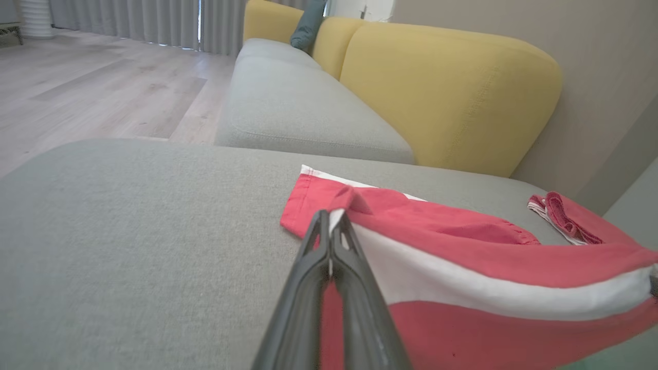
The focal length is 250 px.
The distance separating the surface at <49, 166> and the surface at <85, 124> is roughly 111.2 centimeters.
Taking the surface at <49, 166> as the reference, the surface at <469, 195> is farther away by 15.4 centimeters.
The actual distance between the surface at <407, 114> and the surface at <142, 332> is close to 88.9 centimeters.
